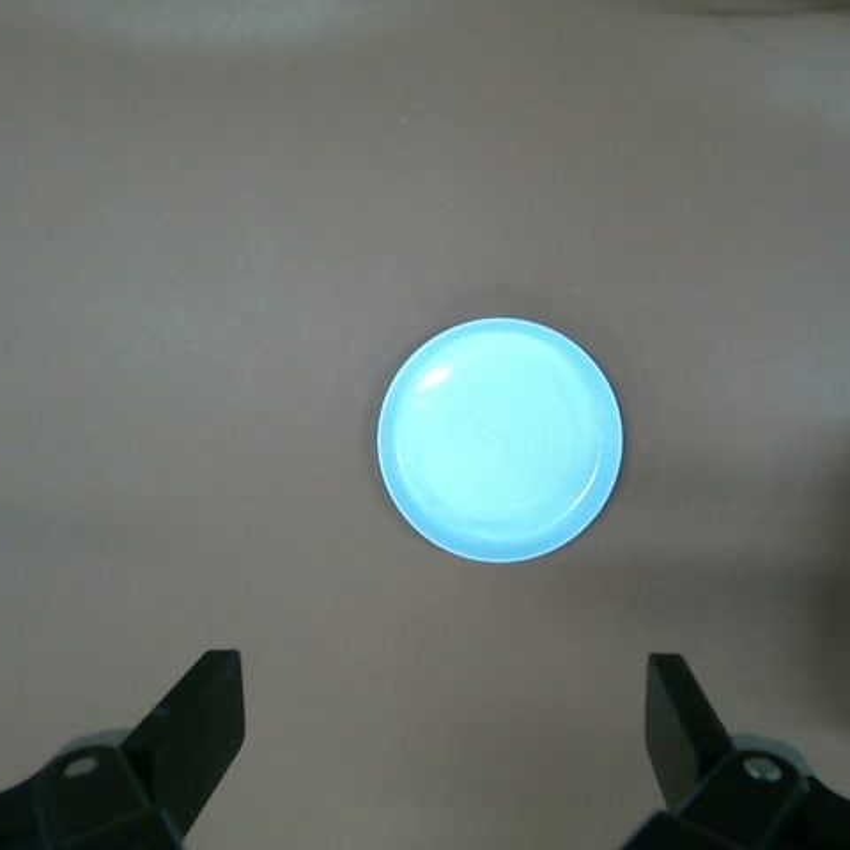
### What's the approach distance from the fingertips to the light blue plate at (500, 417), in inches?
Approx. 14.7 in.

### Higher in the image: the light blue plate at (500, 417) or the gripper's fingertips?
The light blue plate at (500, 417) is higher in the image.

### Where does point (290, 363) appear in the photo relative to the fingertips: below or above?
Point (290, 363) appears above the fingertips in the photo.

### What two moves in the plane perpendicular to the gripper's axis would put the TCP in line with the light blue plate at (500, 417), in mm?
It's 20 mm to the right and 41 mm up in the gripper's frame.

